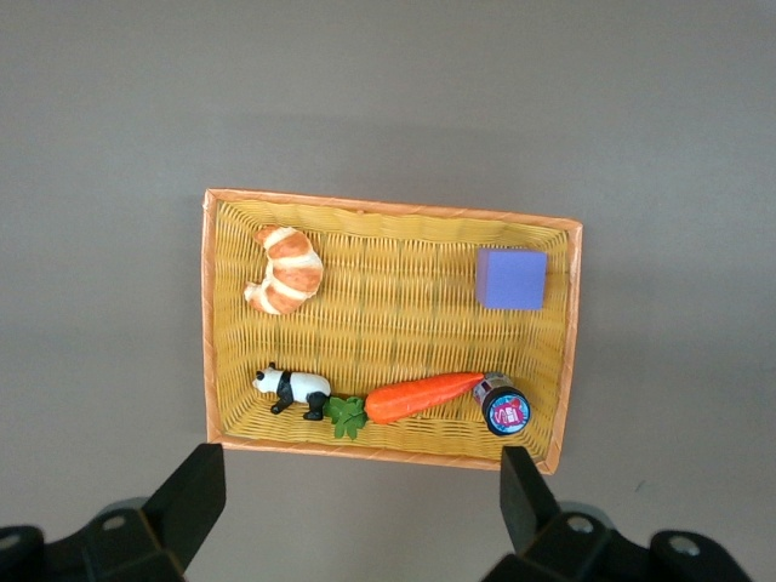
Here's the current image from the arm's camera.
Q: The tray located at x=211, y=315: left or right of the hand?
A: left
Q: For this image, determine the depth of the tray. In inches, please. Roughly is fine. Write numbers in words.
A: twenty inches
